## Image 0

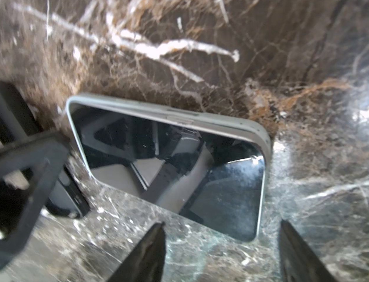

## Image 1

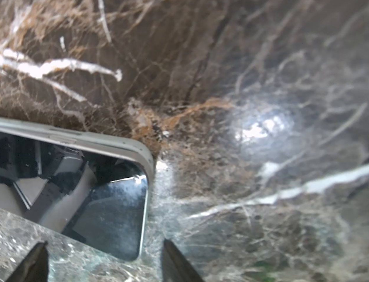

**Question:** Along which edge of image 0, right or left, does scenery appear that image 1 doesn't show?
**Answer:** Left.

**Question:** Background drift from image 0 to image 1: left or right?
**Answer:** Left.

